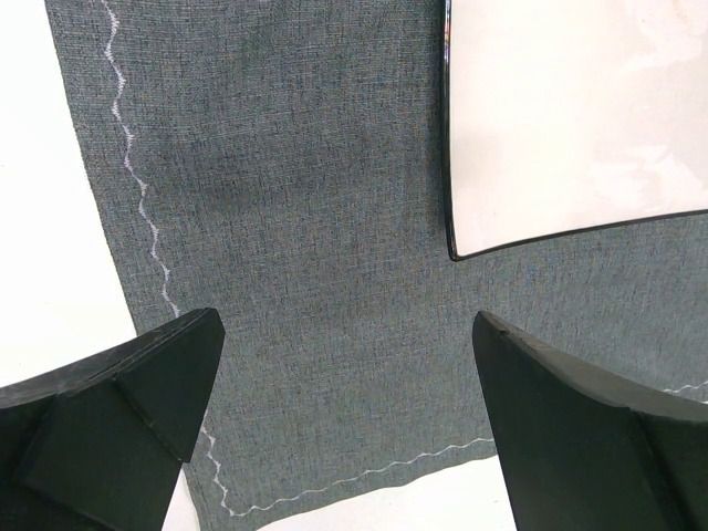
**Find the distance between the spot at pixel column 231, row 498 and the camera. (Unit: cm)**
about 29 centimetres

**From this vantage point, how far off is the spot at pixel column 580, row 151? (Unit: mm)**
about 232 millimetres

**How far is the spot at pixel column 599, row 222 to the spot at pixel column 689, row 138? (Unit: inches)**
about 3 inches

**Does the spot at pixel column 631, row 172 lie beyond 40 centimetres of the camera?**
no

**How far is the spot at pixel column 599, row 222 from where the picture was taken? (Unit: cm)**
about 25 centimetres

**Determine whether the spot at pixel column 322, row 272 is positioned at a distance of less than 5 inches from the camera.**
no

